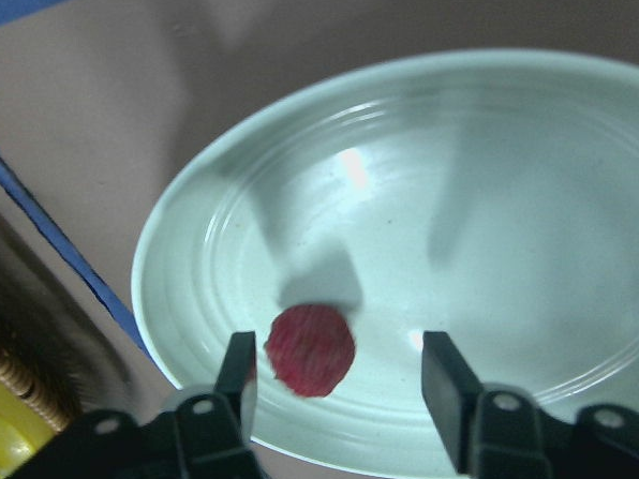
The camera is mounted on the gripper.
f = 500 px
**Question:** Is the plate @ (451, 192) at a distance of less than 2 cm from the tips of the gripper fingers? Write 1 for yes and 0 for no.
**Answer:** 0

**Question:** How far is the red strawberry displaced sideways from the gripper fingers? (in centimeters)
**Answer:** 1.0 cm to the left

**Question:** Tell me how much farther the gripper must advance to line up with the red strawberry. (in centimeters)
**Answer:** ~1.4 cm

